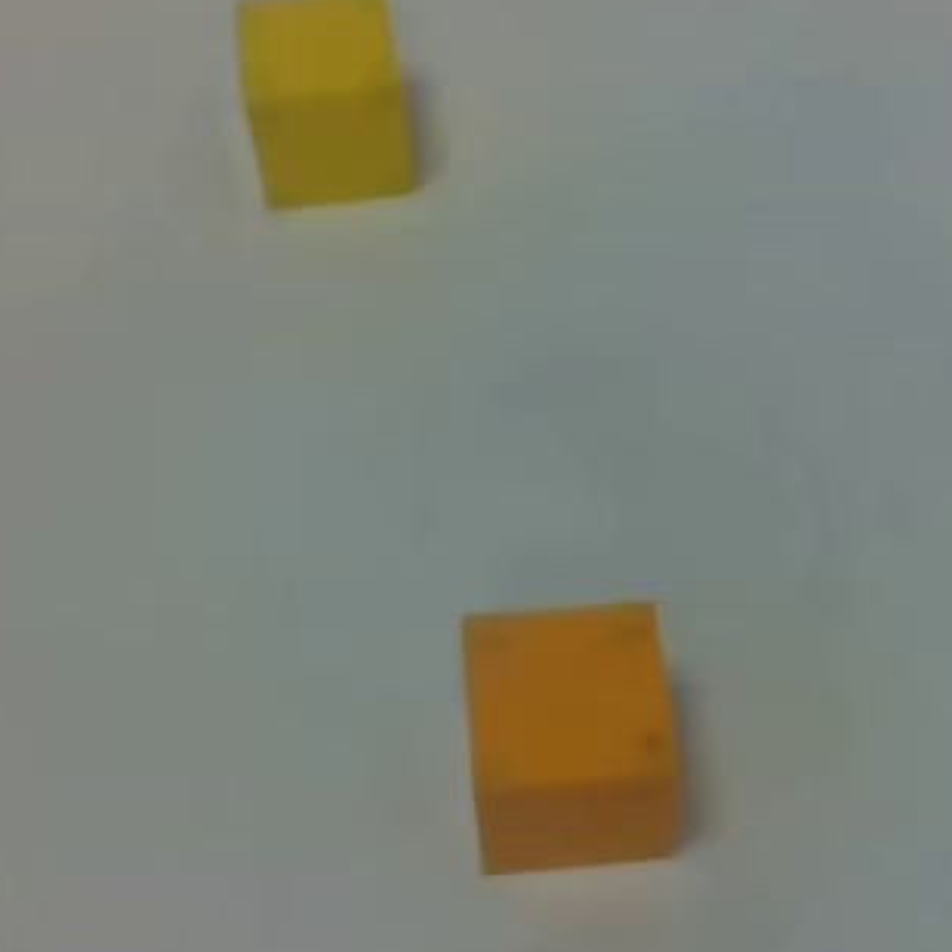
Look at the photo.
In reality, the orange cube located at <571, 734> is 0.040 meters wide.
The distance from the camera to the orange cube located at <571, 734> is 0.359 meters.
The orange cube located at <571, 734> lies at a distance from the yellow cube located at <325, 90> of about 0.194 meters.
